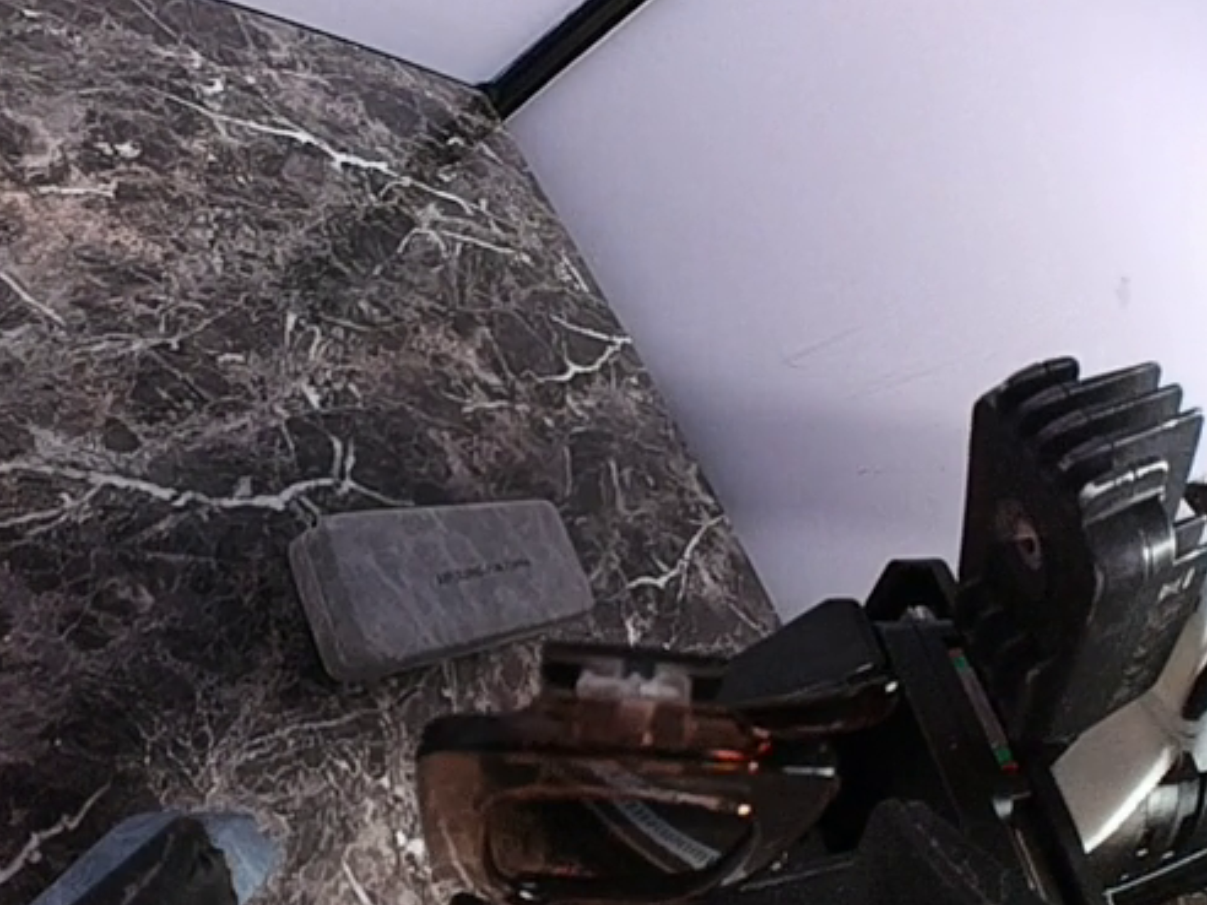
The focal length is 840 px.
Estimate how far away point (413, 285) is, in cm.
52.6
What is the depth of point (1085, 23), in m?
0.560
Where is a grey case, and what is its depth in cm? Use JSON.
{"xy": [401, 589], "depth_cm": 33.8}
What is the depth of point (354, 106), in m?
0.589
